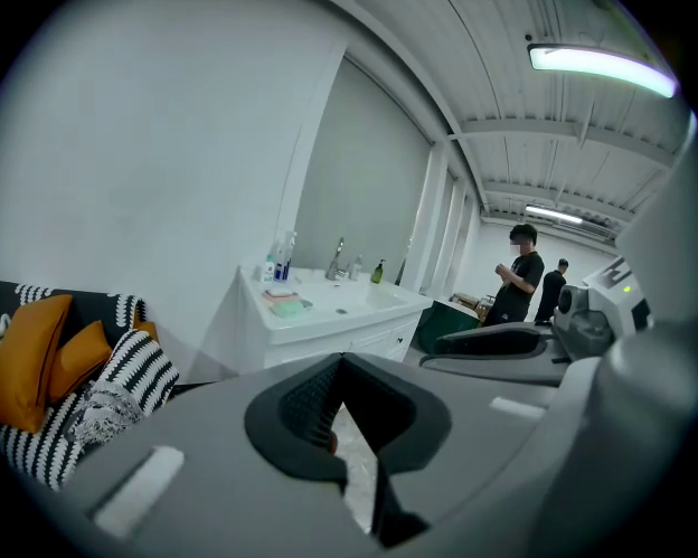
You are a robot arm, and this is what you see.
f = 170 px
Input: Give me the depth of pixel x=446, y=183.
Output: 236.8cm.
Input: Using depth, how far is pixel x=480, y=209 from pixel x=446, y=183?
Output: 246.6cm.
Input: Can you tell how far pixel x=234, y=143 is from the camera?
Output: 51.6cm.
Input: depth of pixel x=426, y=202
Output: 190.9cm.
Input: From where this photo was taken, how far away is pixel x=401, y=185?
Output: 159.3cm.
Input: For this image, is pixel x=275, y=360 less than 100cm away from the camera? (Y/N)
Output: Y.
